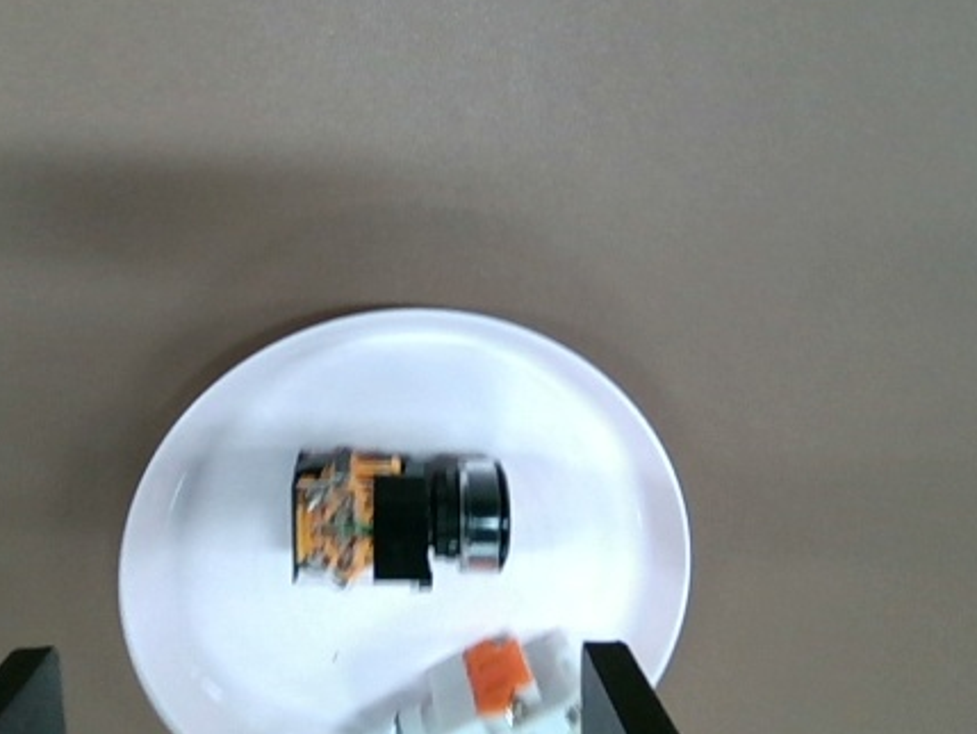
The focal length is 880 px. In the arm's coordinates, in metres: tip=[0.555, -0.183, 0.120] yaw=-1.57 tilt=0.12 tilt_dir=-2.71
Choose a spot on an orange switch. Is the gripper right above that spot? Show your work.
Orange switch: pixel (395, 520)
Spot straight below the gripper: (321, 437)
Gap right in the image: about 0.022 m
Gap up in the image: about -0.019 m
Image right, in the arm's axes = (cos(yaw), sin(yaw)) = (cos(-1.57), sin(-1.57)) = (0.001, -1.000)
Image up, in the arm's axes = (-sin(yaw), cos(yaw)) = (1.000, 0.001)
Move = gap right * image right + gap up * image up = 0.022 * (0.001, -1.000) + (-0.019) * (1.000, 0.001) = (-0.019, -0.022) m
Target = tip + move = (0.555, -0.183) + (-0.019, -0.022) = (0.536, -0.205) m
Length of the move = sqrt((-0.019)^2 + (-0.022)^2) = 0.029 m
Lined up (within 0.02 m)? 0.029 >= 0.02, so no
